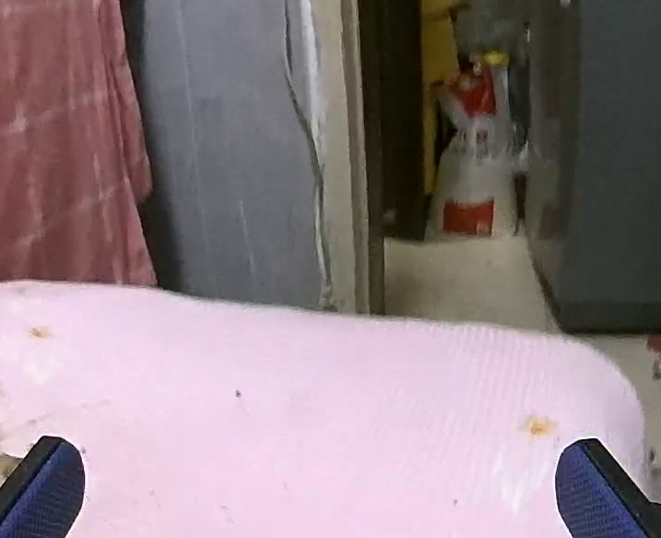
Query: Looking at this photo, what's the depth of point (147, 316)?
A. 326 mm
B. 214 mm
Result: A. 326 mm
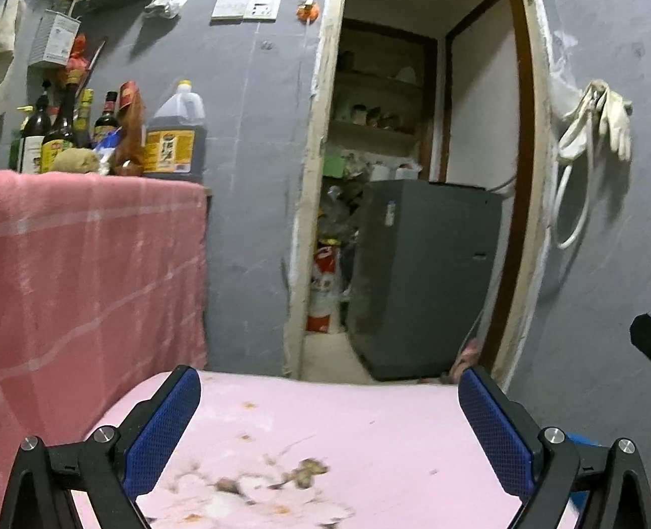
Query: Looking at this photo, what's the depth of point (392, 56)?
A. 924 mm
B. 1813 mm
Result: B. 1813 mm
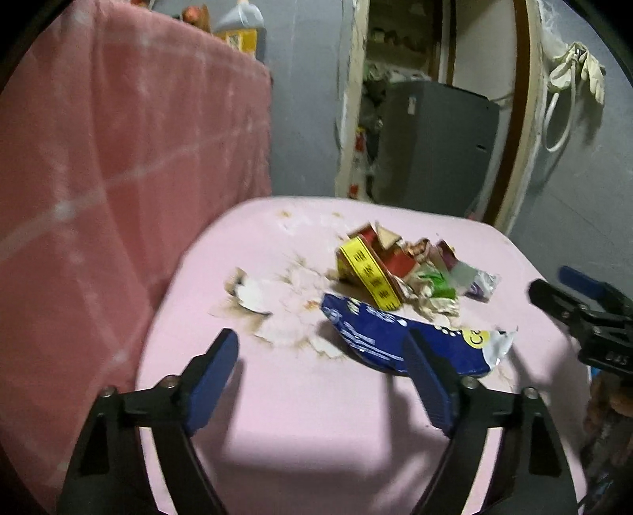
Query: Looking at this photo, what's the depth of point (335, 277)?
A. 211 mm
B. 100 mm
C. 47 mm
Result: A. 211 mm
